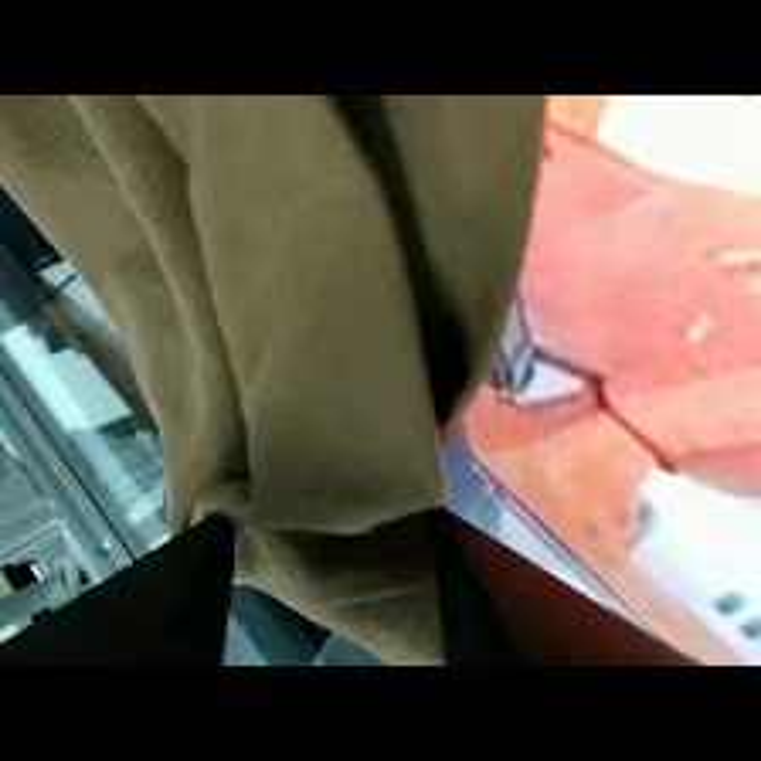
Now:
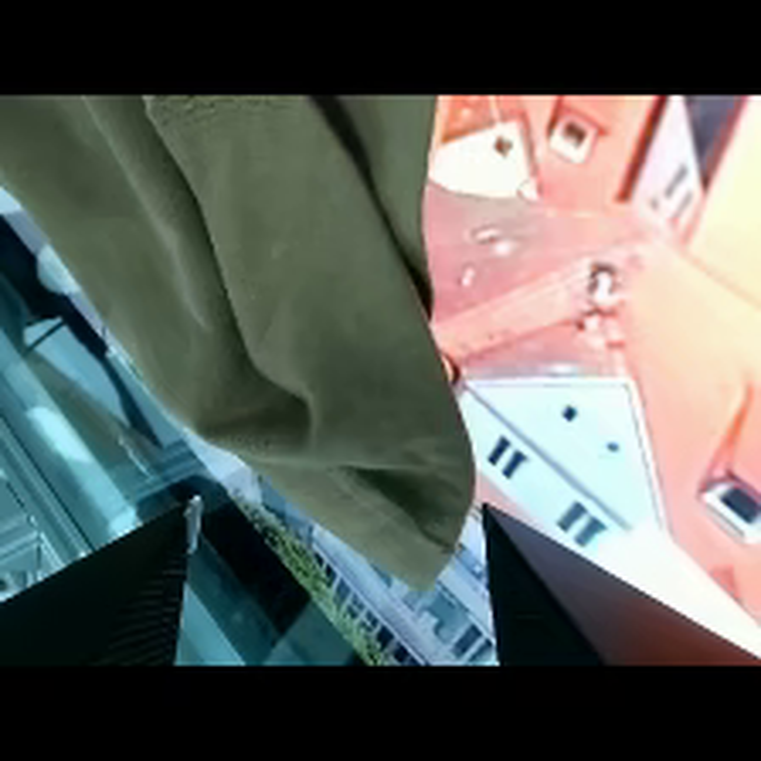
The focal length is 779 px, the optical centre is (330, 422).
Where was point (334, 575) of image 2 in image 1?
hidden
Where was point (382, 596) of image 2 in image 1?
hidden
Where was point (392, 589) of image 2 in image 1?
hidden
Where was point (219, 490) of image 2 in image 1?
hidden
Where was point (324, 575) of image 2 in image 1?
hidden
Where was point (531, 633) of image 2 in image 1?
on the gripper
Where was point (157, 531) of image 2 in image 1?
on the gripper
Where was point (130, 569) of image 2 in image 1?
on the gripper
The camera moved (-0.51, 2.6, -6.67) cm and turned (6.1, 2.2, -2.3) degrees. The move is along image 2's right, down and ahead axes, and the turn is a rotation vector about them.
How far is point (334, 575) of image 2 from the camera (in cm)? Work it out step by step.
In image 1: hidden, so can't triangulate
Depth by eye: about 31.0 cm
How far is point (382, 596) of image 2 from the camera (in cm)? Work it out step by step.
In image 1: hidden, so can't triangulate
Depth by eye: about 29.0 cm
